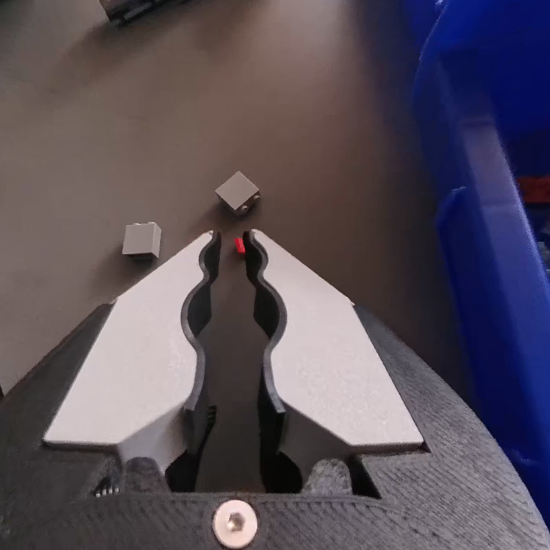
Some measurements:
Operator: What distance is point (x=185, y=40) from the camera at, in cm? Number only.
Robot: 23.7
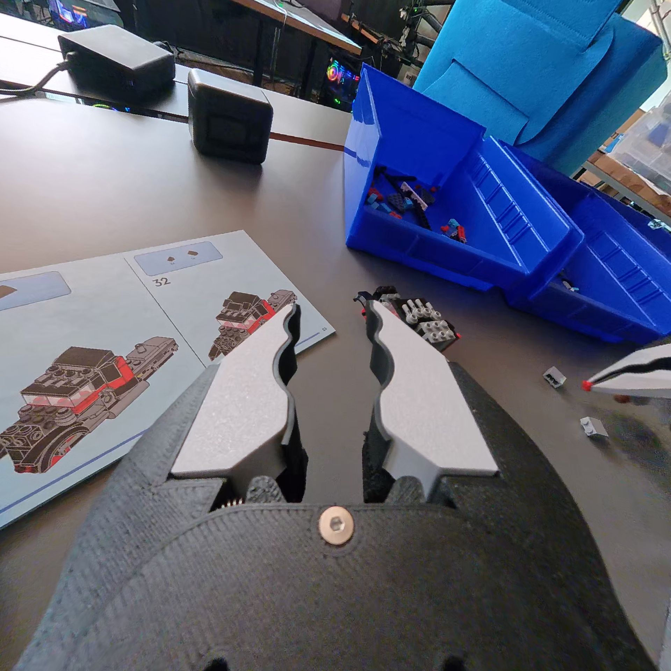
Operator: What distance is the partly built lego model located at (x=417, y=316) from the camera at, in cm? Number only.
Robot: 19.4
